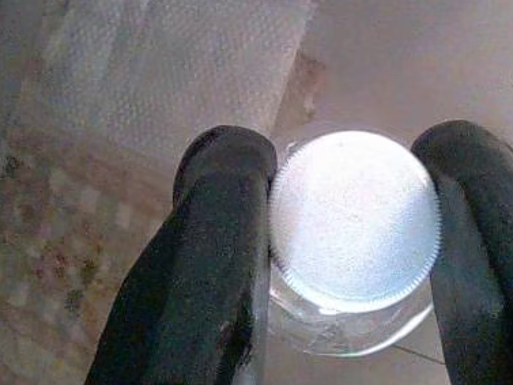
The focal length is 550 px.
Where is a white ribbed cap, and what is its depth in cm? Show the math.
Location: (354, 215)
Edges: (354, 131), (354, 312)
Apparent size = 312 - 131 = 181 px
Actual size ≈ 2.8 cm
Depth = focal length × actual size / apparent size = 550 × 2.8 / 181 = 8.5 cm
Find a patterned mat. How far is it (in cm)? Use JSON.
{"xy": [31, 275], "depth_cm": 78.6}
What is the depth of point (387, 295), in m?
0.082
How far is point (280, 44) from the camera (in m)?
0.677
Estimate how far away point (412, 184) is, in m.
0.087
